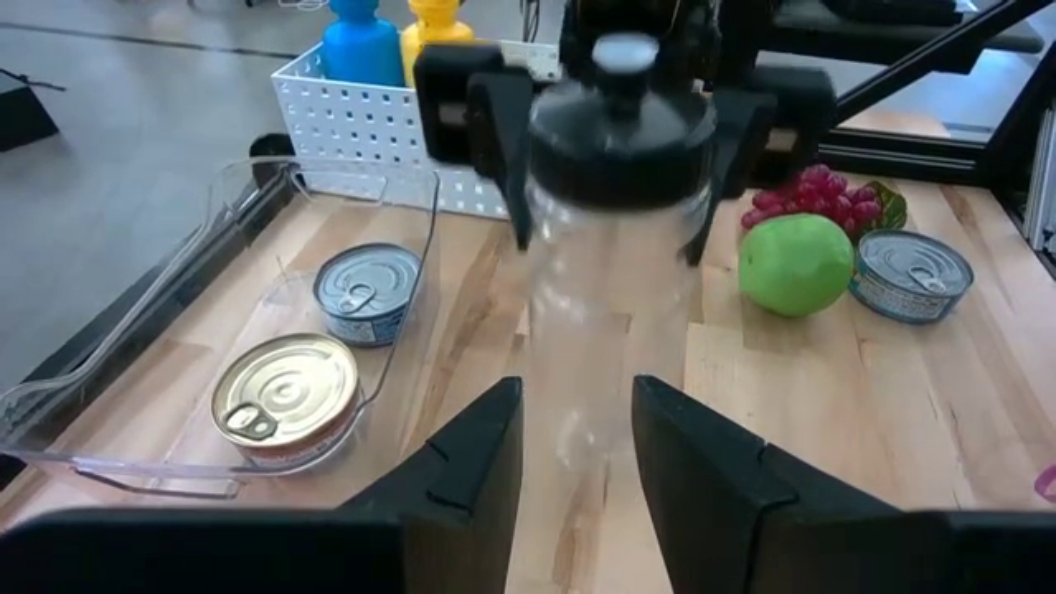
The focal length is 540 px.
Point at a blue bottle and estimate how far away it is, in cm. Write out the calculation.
Pixel: (360, 38)
Edges: (322, 42), (398, 42)
Apparent span = 398 - 322 = 76 px
True span: about 7.3 cm
Distance from the camera = focal length * true span / apparent span = 540 * 7.3 / 76 = 51.9 cm
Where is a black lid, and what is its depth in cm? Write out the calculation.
Pixel: (621, 137)
Edges: (530, 121), (713, 121)
Apparent span = 713 - 530 = 183 px
True span: about 5.9 cm
Distance from the camera = focal length * true span / apparent span = 540 * 5.9 / 183 = 17.4 cm
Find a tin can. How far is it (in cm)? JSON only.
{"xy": [911, 281], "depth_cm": 42.1}
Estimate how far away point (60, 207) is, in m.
2.04
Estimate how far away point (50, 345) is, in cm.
154.5
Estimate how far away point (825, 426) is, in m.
0.36
